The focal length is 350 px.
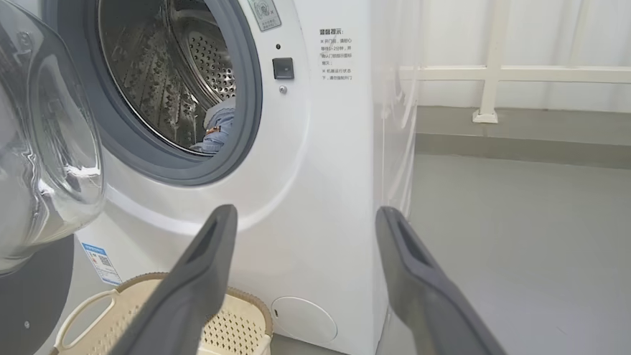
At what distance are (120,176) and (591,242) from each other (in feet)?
3.10

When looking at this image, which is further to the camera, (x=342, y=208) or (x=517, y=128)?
(x=517, y=128)

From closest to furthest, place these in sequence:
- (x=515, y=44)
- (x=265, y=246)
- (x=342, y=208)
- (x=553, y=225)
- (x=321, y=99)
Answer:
1. (x=321, y=99)
2. (x=342, y=208)
3. (x=265, y=246)
4. (x=553, y=225)
5. (x=515, y=44)

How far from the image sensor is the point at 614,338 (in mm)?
570

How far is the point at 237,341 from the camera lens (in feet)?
1.87

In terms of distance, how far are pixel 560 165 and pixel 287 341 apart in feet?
3.08

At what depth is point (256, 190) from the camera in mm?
466

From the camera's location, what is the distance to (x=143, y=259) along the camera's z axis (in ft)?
2.04

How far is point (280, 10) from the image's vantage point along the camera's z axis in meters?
0.34

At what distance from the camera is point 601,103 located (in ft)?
3.84

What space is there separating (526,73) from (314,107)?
1.03 metres

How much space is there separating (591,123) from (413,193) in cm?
62.6

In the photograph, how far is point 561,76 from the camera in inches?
43.14

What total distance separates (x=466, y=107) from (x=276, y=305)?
104.0 centimetres

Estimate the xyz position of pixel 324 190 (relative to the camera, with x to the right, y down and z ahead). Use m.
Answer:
(0.008, 0.015, 0.407)

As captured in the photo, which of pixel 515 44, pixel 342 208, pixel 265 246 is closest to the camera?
pixel 342 208

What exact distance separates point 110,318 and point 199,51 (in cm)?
59.5

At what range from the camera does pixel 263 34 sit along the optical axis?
36.1 centimetres

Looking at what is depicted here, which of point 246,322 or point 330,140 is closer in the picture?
point 330,140

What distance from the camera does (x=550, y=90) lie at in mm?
1199

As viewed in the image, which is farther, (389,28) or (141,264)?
(141,264)

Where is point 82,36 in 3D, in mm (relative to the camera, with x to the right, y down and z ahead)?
(-344, -209, 498)

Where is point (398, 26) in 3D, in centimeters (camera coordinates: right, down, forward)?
(9.4, -17.5, 41.9)
